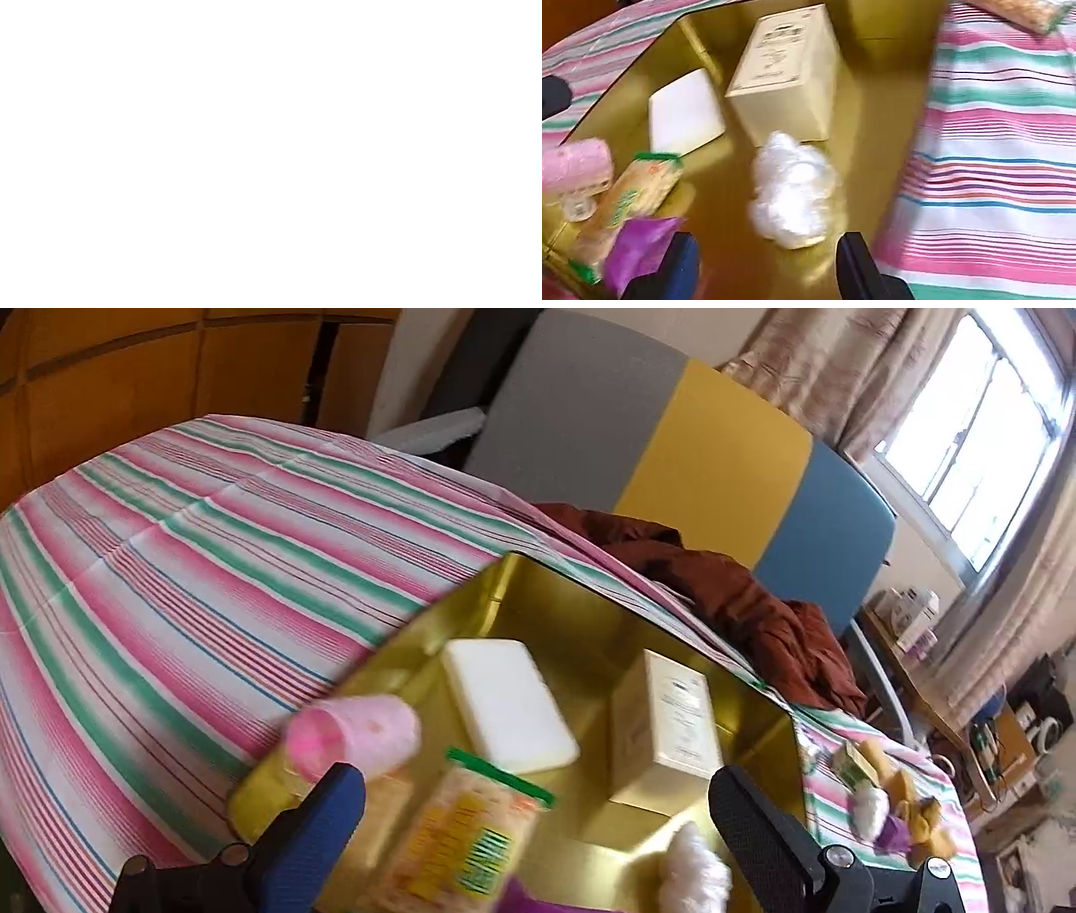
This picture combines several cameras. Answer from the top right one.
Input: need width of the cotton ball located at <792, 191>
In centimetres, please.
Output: 4.1 centimetres
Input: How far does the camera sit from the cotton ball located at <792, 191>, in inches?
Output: 7.8 inches
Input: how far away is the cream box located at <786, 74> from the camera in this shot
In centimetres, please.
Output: 24.5 centimetres
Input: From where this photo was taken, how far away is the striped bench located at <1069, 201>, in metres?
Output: 0.159 metres
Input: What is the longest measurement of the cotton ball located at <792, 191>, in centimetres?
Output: 5.8 centimetres
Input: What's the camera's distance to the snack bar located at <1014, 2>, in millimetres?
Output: 258 millimetres
